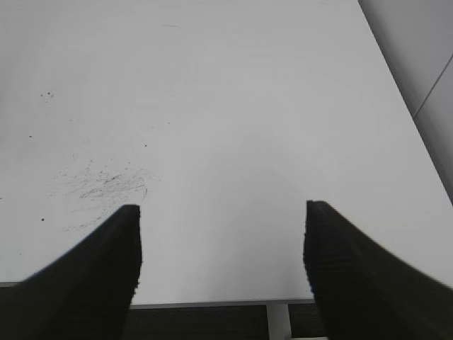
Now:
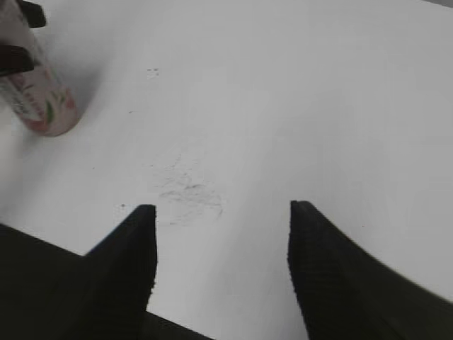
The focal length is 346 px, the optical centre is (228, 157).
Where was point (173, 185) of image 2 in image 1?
[91, 184]
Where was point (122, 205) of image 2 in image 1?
[42, 218]
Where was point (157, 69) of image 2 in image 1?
[49, 92]
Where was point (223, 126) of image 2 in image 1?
[128, 120]
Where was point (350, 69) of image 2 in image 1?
[229, 47]
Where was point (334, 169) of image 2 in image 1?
[241, 125]
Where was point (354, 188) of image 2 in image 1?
[263, 134]
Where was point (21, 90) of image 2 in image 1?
out of view
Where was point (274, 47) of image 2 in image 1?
[158, 47]
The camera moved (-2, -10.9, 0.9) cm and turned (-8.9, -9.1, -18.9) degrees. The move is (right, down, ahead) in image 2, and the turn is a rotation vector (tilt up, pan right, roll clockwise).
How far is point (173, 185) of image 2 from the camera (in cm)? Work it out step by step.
Match in image 1: (91, 184)
Lens distortion: small
Corrected for the turn = (91, 184) rotated by (8.9, 9.1, 18.9) degrees = (157, 96)
Parallax in y = 96 - 185 = -89 px
Pixels from centre = 96 - 157 = -61 px
Depth = (focal length · move down - pixels from centre · move ahead) / parallax = (346 · (-10.9) - (-61) · 0.9) / (-89) = (-3771.4 - (-54.9)) / (-89) = -3716.5 / (-89) = 41.8 cm
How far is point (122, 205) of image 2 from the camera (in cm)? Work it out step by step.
Match in image 1: (42, 218)
Lens distortion: small
Corrected for the turn = (42, 218) rotated by (8.9, 9.1, 18.9) degrees = (107, 112)
Parallax in y = 112 - 205 = -93 px
Pixels from centre = 112 - 157 = -45 px
Depth = (focal length · move down - pixels from centre · move ahead) / parallax = (346 · (-10.9) - (-45) · 0.9) / (-93) = (-3771.4 - (-40.5)) / (-93) = -3730.9 / (-93) = 40.1 cm
